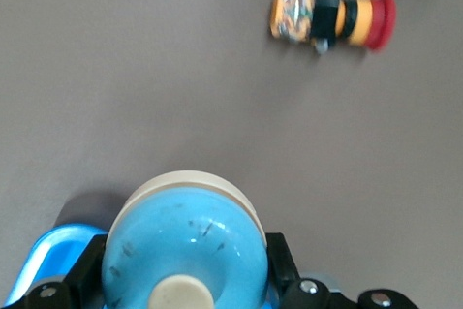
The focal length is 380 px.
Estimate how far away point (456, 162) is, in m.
0.30
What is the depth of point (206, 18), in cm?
26.7
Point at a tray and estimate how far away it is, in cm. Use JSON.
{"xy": [54, 251], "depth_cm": 26.9}
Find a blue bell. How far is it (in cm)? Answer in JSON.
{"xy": [187, 251], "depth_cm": 11.7}
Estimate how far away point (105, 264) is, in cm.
12.7
